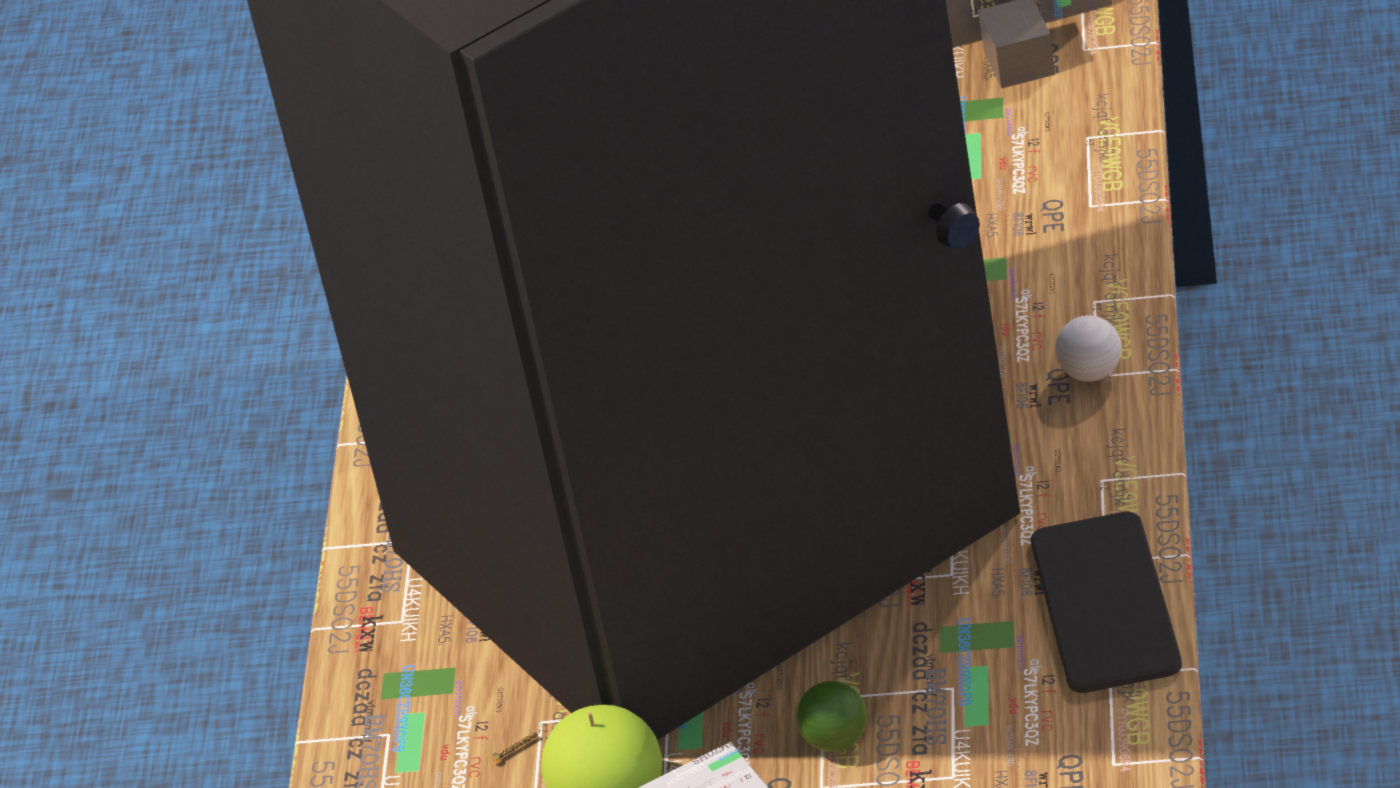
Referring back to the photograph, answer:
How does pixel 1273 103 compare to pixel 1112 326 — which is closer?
pixel 1112 326

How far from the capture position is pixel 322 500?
4.28 m

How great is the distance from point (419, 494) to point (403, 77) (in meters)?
0.41

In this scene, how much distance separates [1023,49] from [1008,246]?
183 millimetres

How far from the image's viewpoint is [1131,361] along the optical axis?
308.4 centimetres

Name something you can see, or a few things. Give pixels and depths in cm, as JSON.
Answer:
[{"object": "bolt", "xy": [511, 748], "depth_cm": 289.4}]

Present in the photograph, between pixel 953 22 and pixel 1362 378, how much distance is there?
37.95 inches

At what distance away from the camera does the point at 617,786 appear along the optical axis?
2799 millimetres

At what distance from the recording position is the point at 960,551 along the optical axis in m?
2.97

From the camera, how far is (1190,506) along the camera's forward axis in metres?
4.10

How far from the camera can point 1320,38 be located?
14.977 ft

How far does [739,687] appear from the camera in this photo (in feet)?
9.53

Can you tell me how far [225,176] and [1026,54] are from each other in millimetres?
1526

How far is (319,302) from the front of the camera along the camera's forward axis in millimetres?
4493

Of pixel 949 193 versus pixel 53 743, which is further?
pixel 53 743

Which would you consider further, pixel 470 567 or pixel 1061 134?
pixel 1061 134

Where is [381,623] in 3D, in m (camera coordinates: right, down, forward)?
(-0.203, 0.146, 3.004)

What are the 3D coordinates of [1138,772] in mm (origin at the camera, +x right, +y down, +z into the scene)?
(261, 225, 2806)
